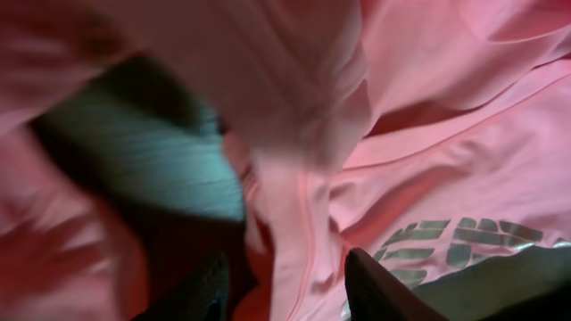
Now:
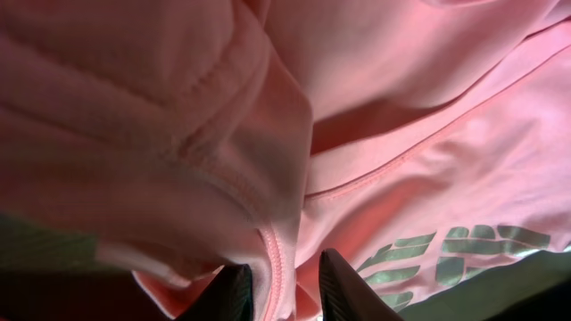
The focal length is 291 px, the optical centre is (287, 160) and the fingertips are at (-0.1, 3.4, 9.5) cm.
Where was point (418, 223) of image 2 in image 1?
[440, 206]
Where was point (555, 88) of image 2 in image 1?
[552, 109]
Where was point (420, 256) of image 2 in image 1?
[436, 239]
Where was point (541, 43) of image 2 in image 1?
[544, 72]
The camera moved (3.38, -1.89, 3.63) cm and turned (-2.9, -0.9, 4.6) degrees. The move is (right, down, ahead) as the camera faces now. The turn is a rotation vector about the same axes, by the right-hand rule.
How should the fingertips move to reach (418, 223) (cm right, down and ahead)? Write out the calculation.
Same point in image 1: (440, 206)
Lens distortion: small
Corrected for the turn = (440, 206) rotated by (2.9, 0.9, -4.6) degrees = (448, 179)
Shift in y = 179 - 223 = -44 px
Pixels from centre = 179 - 160 = 19 px
Depth = (focal length * move down - pixels from centre * move ahead) / shift = (291 * (-1.89) - 19 * 3.63) / (-44) = (-549.99 - 68.97) / (-44) = -618.96 / (-44) = 14.1 cm
Right of the camera = (x - centre x) * depth / focal length = (418 - 287) * 14.1 / 291 = 6.3 cm
Down from the camera = (y - centre y) * depth / focal length = (223 - 160) * 14.1 / 291 = 3.1 cm
From the fingertips = (right, down, depth) - fingertips = (6.3, 3.1, 14.1) - (-0.1, 3.4, 9.5) = (6.4, -0.3, 4.6) cm
Between the fingers? no
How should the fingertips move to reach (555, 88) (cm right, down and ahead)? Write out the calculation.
Same point in image 1: (552, 109)
Lens distortion: small
Corrected for the turn = (552, 109) rotated by (2.9, 0.9, -4.6) degrees = (558, 71)
Shift in y = 71 - 88 = -17 px
Pixels from centre = 71 - 160 = -89 px
Depth = (focal length * move down - pixels from centre * move ahead) / shift = (291 * (-1.89) - (-89) * 3.63) / (-17) = (-549.99 - (-323.07)) / (-17) = -226.92 / (-17) = 13.3 cm
Right of the camera ~ 12.4 cm
Down from the camera ~ -3.4 cm
From the fingertips = (right, down, depth) - fingertips = (12.4, -3.4, 13.3) - (-0.1, 3.4, 9.5) = (12.5, -6.8, 3.8) cm
Between the fingers? no
